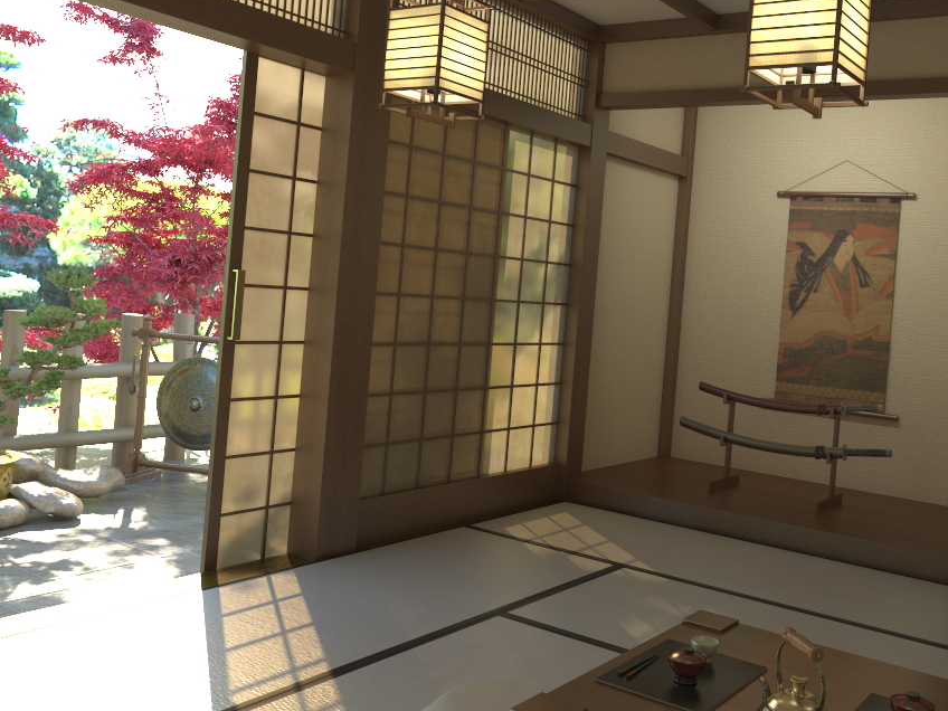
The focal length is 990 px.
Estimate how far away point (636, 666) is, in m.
2.594
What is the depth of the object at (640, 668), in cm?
258.7
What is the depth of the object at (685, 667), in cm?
251.4
